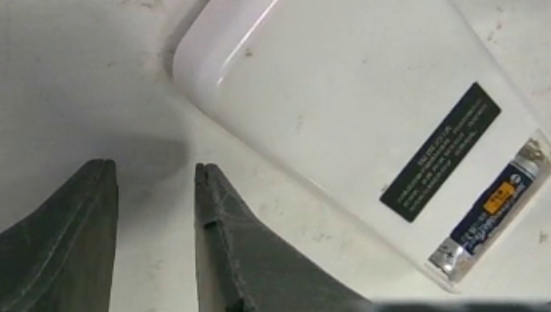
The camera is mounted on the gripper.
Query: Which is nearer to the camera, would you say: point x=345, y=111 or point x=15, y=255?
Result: Point x=15, y=255 sits closer.
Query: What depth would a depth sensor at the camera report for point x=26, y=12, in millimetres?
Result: It's about 122 mm away.
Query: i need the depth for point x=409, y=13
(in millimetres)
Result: 151 mm or so.
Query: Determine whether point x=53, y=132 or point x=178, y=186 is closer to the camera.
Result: Point x=53, y=132, by the look of it.
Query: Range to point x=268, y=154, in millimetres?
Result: Roughly 149 mm.
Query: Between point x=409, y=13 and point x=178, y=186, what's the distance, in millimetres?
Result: About 64 mm apart.
